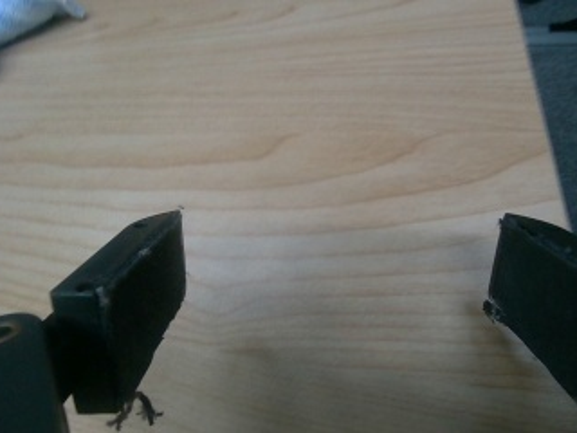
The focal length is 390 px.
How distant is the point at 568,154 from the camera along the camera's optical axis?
86.4 cm

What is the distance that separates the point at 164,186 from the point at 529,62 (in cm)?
15.3

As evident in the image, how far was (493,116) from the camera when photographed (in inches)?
5.58

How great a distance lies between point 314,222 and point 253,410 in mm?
60

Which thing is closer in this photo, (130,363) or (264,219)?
(130,363)

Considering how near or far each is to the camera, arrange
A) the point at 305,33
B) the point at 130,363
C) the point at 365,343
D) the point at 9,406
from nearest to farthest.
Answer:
the point at 9,406
the point at 130,363
the point at 365,343
the point at 305,33

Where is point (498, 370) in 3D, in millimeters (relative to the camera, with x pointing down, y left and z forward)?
(39, -53, 96)

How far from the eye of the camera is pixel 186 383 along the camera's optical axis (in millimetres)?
111

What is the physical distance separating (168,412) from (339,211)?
0.257 ft

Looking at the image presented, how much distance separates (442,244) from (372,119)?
0.060 meters

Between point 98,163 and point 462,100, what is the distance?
0.501 feet

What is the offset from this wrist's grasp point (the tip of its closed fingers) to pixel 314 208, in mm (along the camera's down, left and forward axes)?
(-9, 3, 23)

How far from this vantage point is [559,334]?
0.072m

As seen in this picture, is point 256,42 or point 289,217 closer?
point 289,217

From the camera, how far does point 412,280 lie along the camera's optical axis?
11.4cm

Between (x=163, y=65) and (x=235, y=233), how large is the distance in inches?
4.63

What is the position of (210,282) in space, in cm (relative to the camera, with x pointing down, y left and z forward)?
(2.1, 2.5, 12.7)

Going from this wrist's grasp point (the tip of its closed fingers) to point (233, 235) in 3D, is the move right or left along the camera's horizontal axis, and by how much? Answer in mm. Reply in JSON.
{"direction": "left", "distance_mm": 31}

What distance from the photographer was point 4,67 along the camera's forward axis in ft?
0.784

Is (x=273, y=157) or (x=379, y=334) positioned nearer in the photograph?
(x=379, y=334)

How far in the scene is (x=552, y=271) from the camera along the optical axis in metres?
0.073

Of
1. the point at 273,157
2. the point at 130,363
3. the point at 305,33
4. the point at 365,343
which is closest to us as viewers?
the point at 130,363

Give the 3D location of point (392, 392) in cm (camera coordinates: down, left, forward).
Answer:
(4.5, -2.6, 9.9)

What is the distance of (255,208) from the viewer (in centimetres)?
14.0

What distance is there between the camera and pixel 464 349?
10.1cm

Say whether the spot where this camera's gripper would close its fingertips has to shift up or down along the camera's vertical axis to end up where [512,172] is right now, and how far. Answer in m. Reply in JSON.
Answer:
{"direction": "up", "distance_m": 0.021}

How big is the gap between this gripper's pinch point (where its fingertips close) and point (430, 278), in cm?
3.2
